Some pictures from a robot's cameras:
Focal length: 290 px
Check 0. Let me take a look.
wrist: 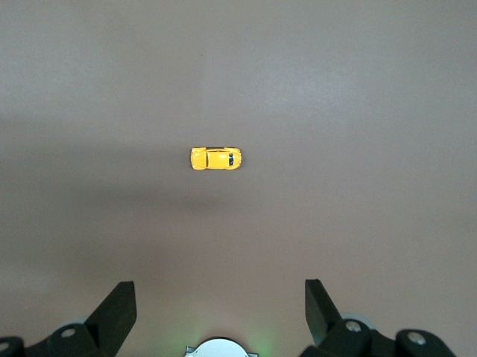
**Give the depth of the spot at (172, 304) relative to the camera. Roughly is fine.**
71 cm

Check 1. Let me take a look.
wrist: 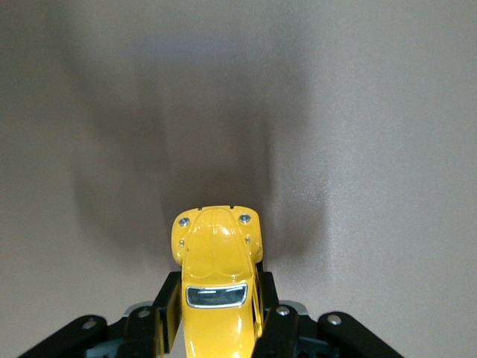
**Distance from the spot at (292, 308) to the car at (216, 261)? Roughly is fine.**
4 cm

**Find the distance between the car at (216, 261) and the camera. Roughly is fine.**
13 cm

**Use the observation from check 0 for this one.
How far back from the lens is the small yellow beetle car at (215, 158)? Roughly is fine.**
59 cm

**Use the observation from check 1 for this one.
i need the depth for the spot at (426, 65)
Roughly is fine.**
14 cm

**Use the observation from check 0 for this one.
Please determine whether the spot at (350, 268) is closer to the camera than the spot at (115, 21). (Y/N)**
N

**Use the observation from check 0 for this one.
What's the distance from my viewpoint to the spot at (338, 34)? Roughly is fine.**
56 cm

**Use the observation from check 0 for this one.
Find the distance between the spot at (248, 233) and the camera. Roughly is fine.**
66 cm

